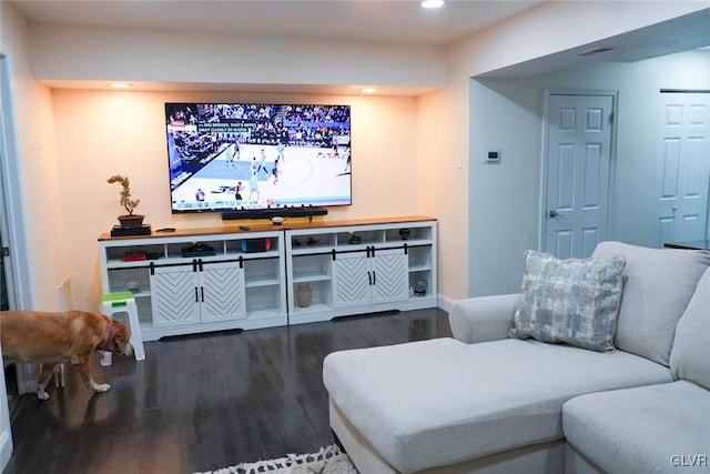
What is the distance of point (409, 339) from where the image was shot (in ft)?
13.9

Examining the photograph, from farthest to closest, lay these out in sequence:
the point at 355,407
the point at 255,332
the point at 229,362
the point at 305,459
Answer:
the point at 255,332 > the point at 229,362 > the point at 305,459 > the point at 355,407

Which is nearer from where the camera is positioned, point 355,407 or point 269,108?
point 355,407

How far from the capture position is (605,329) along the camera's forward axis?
2.46 metres

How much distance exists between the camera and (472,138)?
4504 mm

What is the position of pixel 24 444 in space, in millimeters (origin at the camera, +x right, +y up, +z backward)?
(-1670, -1049, -2613)

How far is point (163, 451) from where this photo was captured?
254 cm

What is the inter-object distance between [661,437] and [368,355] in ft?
4.01

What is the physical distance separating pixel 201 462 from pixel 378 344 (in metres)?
1.90

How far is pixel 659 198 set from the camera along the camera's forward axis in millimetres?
5270

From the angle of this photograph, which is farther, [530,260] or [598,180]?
[598,180]

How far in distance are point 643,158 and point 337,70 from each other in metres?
3.12

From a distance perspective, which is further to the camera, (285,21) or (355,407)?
(285,21)

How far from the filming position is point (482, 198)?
459 centimetres

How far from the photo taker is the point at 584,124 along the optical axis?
4840 millimetres

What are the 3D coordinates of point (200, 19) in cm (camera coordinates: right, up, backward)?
(-113, 159, -378)

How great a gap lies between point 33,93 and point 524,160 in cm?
401

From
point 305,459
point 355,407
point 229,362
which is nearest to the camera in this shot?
point 355,407

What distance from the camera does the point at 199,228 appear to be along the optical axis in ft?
15.5

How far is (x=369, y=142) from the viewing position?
5191mm

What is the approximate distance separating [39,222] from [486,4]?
347 centimetres

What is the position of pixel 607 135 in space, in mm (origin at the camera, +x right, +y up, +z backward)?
(2407, 963, -4926)

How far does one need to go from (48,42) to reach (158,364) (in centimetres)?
250
